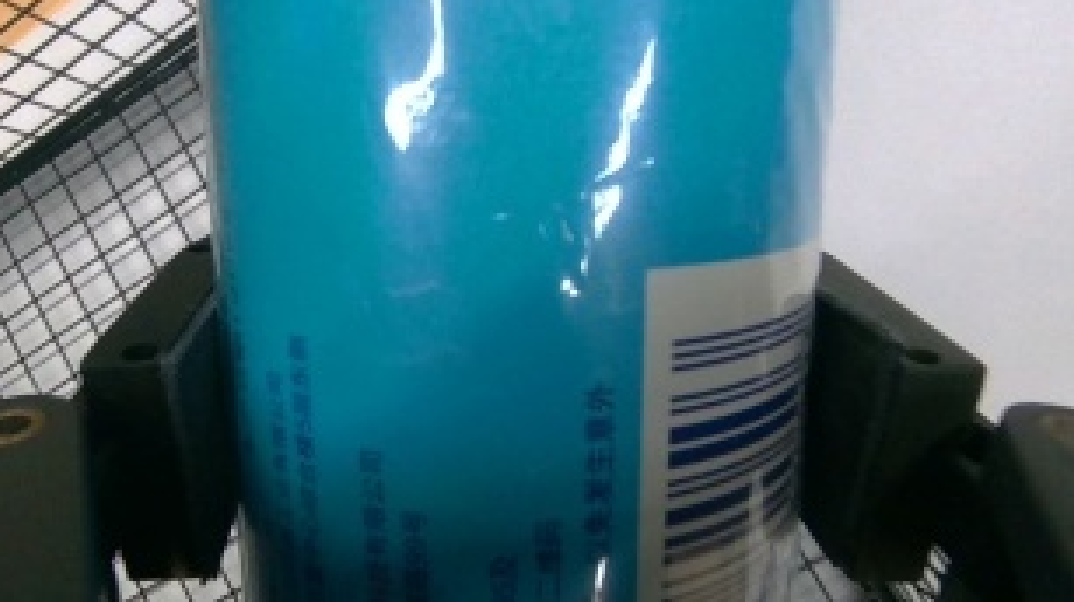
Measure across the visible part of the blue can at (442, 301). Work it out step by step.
Actual size ≈ 6.0 cm
Edge pixels: (225, 301), (809, 301)
Size in the image = 809 − 225 = 584 px
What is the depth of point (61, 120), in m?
0.225
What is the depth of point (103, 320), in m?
0.228
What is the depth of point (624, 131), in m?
0.064
